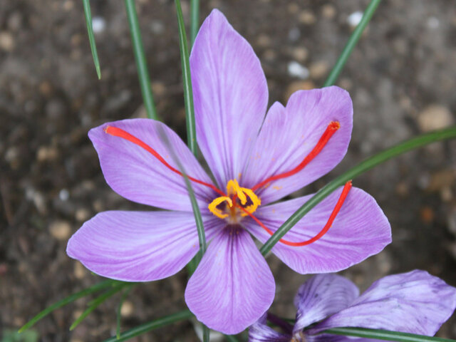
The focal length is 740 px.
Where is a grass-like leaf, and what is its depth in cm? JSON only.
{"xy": [68, 301], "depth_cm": 15.3}
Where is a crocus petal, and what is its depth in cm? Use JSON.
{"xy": [226, 96], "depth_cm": 15.9}
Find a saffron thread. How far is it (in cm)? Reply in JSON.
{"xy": [154, 153], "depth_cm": 15.0}
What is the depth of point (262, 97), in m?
0.16
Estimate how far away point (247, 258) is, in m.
0.15
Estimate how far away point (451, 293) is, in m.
0.14
